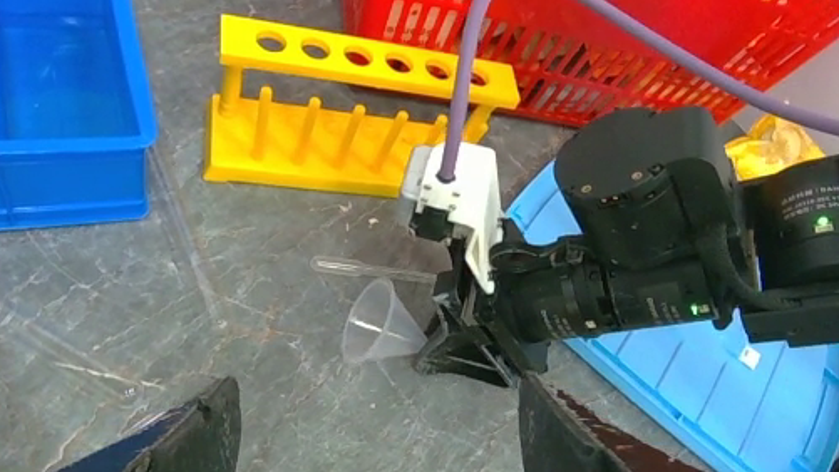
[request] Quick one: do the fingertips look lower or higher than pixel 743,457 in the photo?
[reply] In the photo, the fingertips appear higher than pixel 743,457.
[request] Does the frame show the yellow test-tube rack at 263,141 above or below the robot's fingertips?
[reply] The yellow test-tube rack at 263,141 appears above the robot's fingertips in the frame.
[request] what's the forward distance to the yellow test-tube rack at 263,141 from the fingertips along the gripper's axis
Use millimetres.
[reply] 333 mm forward.
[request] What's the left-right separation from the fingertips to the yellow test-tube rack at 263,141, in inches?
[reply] 3.5 in to the left to line up with the yellow test-tube rack at 263,141.
